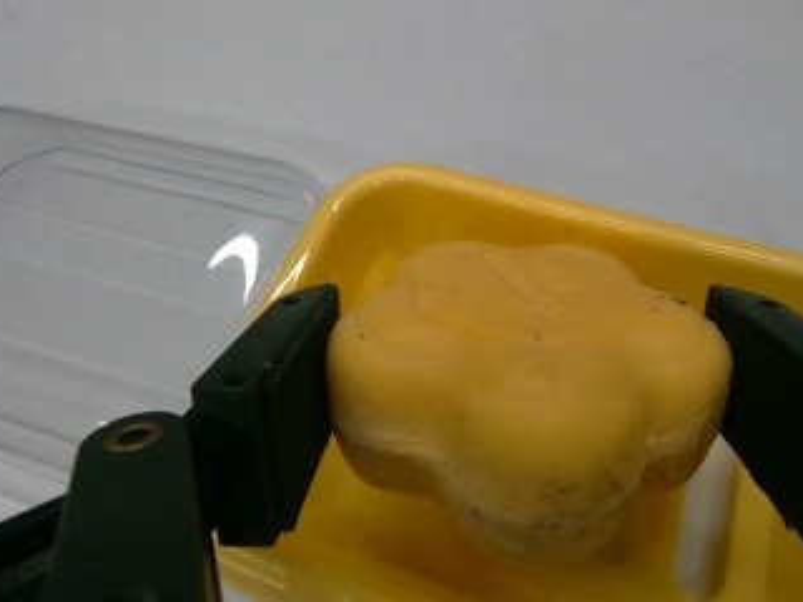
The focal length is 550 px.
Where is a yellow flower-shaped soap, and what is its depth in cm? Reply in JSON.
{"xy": [528, 374], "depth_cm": 6.9}
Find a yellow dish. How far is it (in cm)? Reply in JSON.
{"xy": [375, 545], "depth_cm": 11.8}
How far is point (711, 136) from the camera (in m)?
0.17
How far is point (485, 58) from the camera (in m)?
0.20
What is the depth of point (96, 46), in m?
0.21
